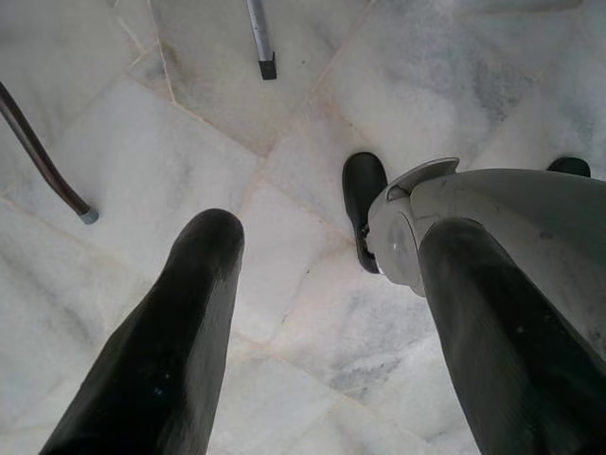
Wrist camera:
The camera sees point (520,31) at a depth of fifty-four centimetres.
Given point (265,375) and point (161,291), the farther one from the lens is point (265,375).
Measured from the camera, point (239,48) is fifty-six centimetres away.
